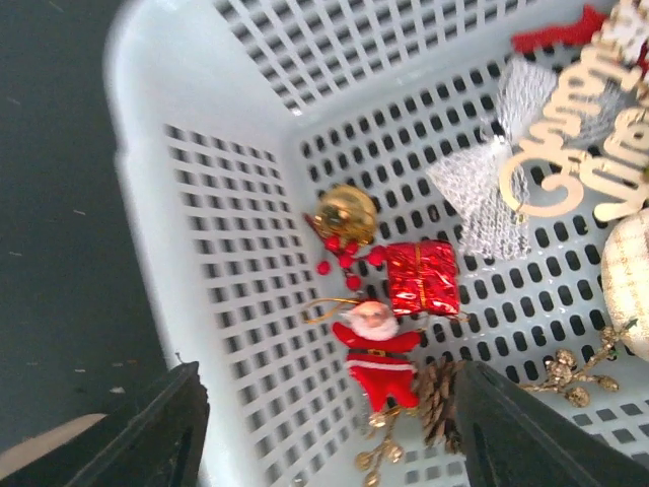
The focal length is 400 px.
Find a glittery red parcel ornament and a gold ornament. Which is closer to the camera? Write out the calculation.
Glittery red parcel ornament: pixel (422, 269), depth: about 19.1 cm
Gold ornament: pixel (346, 212), depth: about 21.6 cm
Compare the depths: 19.1 < 21.6
Closer to the camera: glittery red parcel ornament
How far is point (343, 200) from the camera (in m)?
0.222
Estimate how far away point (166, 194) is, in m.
0.156
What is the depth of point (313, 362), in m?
0.197
